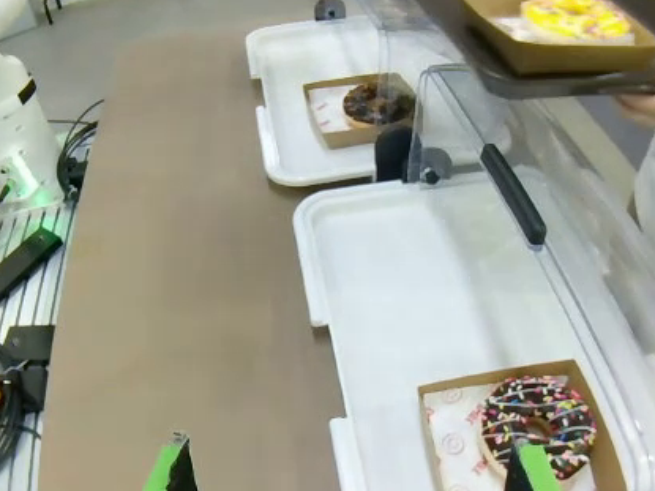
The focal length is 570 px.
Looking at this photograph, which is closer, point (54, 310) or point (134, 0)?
point (54, 310)

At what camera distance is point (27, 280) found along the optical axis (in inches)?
32.26

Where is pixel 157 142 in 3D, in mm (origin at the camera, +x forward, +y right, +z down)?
(780, -237, -147)

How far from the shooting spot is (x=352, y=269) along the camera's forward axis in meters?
0.578

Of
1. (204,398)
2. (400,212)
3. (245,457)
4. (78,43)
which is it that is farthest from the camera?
(78,43)

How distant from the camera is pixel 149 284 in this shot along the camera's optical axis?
0.593 metres

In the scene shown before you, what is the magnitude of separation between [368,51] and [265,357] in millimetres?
590

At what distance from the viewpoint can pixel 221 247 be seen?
626 millimetres

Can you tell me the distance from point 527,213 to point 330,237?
0.290 m

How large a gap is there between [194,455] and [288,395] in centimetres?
9.7

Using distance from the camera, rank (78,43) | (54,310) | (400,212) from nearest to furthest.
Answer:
(400,212) → (54,310) → (78,43)

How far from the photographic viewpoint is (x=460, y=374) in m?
0.488

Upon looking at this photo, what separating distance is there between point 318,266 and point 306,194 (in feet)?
0.425

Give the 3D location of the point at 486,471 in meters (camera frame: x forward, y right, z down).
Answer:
(0.422, 0.128, 0.177)

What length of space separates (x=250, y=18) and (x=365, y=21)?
2488 millimetres

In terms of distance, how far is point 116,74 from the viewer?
949 mm

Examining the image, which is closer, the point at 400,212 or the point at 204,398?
the point at 204,398

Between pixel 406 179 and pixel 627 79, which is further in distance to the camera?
pixel 406 179

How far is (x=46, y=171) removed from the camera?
3.107 ft

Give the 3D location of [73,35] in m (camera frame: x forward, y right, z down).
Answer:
(3.360, -1.634, -1.404)

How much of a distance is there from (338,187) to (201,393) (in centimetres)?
30.1

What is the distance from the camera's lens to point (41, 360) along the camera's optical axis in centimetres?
69.0

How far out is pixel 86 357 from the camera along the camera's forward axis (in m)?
0.531
